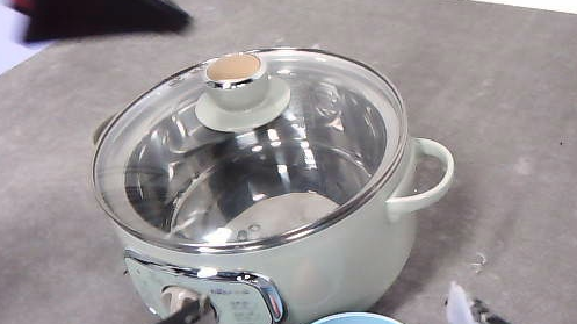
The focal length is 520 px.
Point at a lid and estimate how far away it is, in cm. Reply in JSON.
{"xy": [253, 149], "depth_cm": 50.2}
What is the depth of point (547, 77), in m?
0.64
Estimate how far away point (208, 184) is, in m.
0.49
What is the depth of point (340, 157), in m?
0.49
